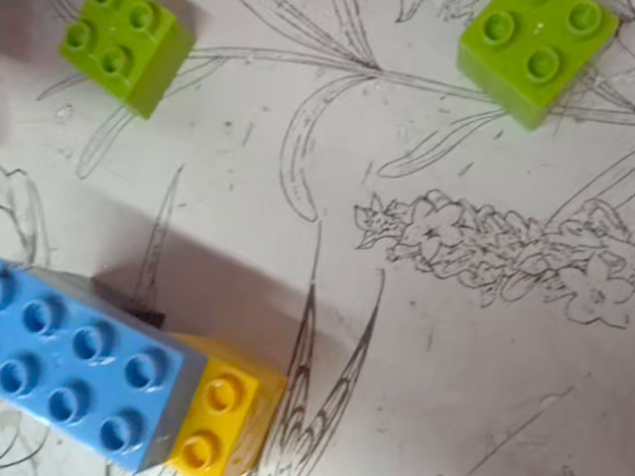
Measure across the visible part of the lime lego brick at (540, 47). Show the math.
Real size: about 3.1 cm
Edges: (488, 4), (576, 77)
Size in the image = sqrt((576 - 488)^2 + (77 - 4)^2) = 114 px
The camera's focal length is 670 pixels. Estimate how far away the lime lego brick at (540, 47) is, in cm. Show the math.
Distance from the camera = focal length * real size / size in the image = 670 * 3.1 / 114 = 18.2 cm
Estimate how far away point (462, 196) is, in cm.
21.3
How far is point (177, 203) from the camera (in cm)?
23.5
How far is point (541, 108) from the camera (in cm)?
19.3
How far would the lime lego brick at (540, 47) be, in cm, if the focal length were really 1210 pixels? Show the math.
Distance from the camera = focal length * real size / size in the image = 1210 * 3.1 / 114 = 32.9 cm
